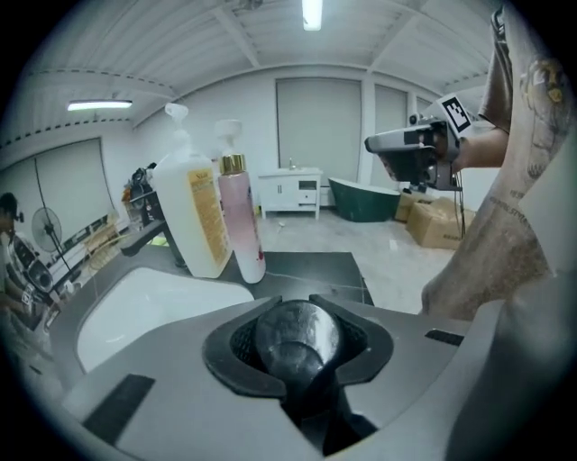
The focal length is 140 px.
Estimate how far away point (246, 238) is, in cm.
20.0
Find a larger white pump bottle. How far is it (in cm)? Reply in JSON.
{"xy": [195, 212], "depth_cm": 18.3}
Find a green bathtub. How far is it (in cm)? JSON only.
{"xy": [366, 198], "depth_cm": 181.6}
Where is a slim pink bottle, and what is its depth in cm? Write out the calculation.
Pixel: (241, 225)
Opposite edges: (221, 205), (252, 199)
Apparent size = √((252 − 221)² + (205 − 199)²) = 32 px
Physical size ≈ 4.4 cm
Distance from the camera = focal length × physical size / apparent size = 140 × 4.4 / 32 = 19.2 cm
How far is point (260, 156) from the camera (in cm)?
242.7
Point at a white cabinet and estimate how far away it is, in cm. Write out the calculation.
Pixel: (291, 191)
Opposite edges: (257, 191), (320, 193)
Apparent size = √((320 − 257)² + (193 − 191)²) = 63 px
Physical size ≈ 106.7 cm
Distance from the camera = focal length × physical size / apparent size = 140 × 106.7 / 63 = 237.1 cm
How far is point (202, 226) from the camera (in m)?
0.198
